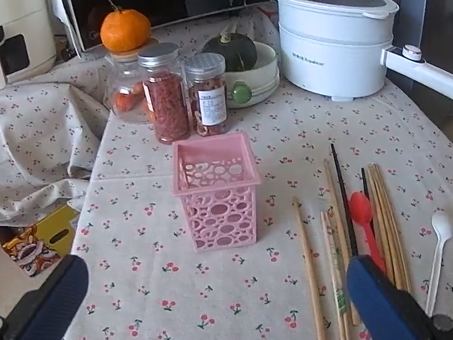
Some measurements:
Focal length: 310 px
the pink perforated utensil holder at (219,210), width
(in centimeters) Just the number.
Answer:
6.8
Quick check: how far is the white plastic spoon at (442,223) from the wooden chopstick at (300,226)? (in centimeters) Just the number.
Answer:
18.1
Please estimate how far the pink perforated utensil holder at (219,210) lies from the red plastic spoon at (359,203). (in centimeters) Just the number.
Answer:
17.6
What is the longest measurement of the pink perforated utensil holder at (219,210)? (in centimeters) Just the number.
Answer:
11.7
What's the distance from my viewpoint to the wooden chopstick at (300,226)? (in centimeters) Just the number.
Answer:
33.6
